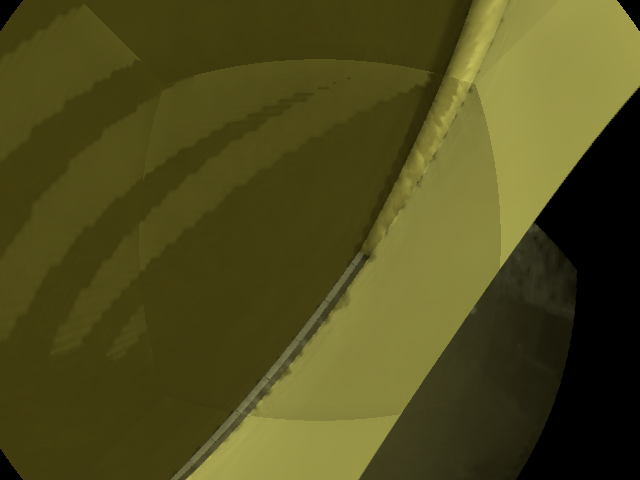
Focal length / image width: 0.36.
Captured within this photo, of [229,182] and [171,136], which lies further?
[229,182]

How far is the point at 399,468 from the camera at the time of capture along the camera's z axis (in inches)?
46.81

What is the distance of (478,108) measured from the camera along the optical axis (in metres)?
0.079

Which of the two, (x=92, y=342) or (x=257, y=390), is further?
(x=257, y=390)

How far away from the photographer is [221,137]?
0.101 metres

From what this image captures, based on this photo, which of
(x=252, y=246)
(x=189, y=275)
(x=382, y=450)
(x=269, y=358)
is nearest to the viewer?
(x=189, y=275)

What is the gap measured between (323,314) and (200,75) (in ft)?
6.059

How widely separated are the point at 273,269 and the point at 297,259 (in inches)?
3.11

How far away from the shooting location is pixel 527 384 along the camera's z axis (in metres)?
1.444

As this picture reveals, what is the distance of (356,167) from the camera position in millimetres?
348

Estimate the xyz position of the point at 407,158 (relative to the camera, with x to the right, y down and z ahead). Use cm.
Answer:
(41.8, -38.9, 99.9)

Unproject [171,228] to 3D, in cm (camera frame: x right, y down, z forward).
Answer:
(-8.0, -0.6, 10.6)

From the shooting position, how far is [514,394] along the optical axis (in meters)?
1.416

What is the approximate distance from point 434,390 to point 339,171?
2.087 meters

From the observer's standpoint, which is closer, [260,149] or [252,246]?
[260,149]

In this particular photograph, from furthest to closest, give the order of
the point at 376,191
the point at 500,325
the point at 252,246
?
the point at 500,325 → the point at 376,191 → the point at 252,246

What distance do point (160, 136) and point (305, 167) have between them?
144 millimetres

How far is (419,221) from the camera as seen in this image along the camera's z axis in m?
0.085

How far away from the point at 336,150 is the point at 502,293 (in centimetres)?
266.9

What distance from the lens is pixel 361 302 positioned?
10.2cm

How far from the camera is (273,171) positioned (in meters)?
0.163

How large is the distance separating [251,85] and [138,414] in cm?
33.7

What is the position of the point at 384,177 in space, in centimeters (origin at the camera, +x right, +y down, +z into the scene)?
(20.3, -19.6, 68.6)
